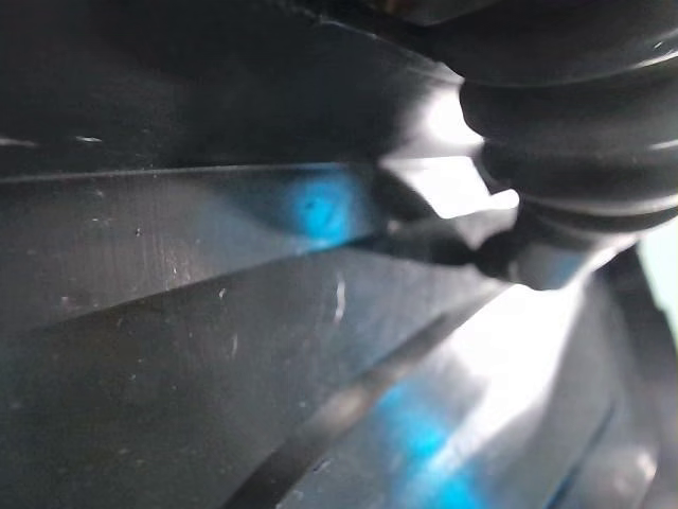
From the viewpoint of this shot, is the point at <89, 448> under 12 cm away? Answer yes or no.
Yes.
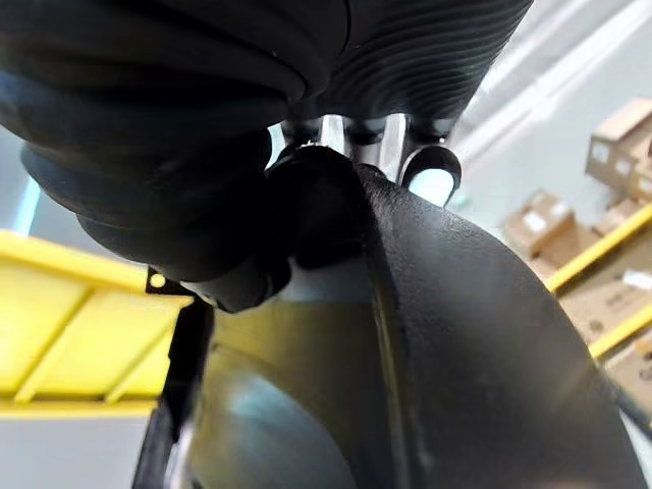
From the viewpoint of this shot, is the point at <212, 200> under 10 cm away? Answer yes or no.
Yes.
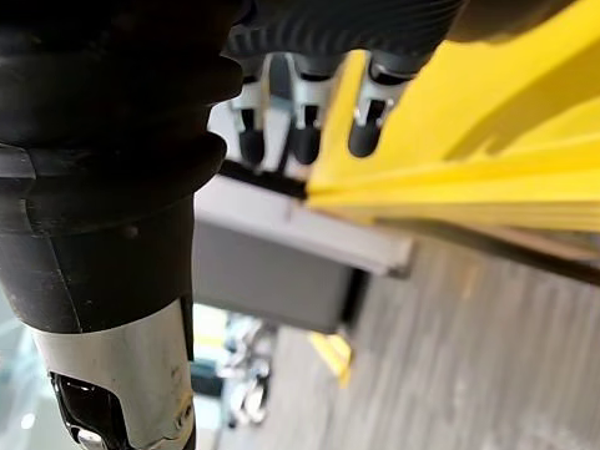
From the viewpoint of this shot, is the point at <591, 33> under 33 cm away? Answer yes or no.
Yes.
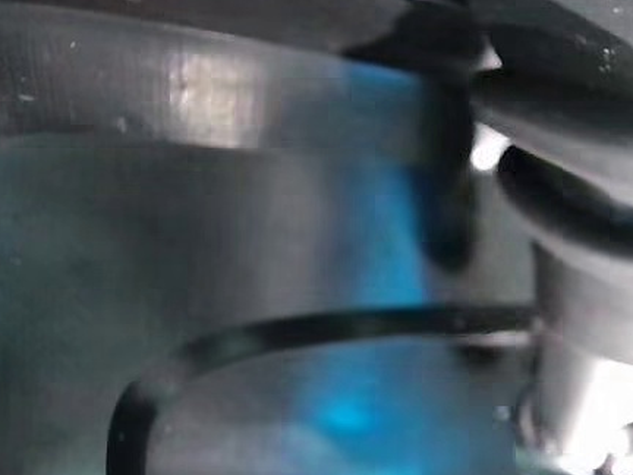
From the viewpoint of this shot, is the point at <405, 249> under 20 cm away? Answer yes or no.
Yes.
